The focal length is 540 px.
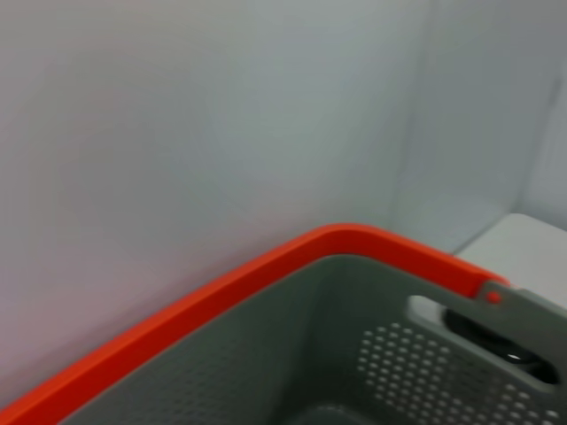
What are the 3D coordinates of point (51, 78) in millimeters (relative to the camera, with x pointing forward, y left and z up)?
(252, 104, 64)

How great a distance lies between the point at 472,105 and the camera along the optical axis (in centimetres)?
58.9

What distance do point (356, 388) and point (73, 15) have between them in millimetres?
375

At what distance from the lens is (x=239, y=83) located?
0.334m

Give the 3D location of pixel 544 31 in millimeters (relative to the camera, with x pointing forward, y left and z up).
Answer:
(651, -319, 221)

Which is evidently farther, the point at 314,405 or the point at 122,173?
the point at 314,405

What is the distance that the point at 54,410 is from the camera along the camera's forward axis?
279mm

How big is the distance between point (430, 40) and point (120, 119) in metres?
0.306

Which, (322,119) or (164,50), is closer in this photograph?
(164,50)

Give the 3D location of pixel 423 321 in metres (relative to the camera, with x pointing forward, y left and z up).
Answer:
(0.418, -0.113, -0.082)

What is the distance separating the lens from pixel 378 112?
460 millimetres

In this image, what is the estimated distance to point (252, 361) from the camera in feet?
1.329

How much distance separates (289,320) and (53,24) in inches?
10.54

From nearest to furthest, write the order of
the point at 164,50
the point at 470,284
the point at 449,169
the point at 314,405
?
the point at 164,50
the point at 470,284
the point at 314,405
the point at 449,169

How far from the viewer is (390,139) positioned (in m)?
0.493

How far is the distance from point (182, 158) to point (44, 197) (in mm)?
83

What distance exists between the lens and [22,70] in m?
0.241

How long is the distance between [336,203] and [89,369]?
0.827ft

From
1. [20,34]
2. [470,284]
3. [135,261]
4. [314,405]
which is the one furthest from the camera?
[314,405]

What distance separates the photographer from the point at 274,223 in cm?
41.5

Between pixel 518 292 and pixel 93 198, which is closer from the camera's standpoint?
pixel 93 198

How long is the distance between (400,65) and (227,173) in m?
0.195

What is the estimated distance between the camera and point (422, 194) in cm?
58.6
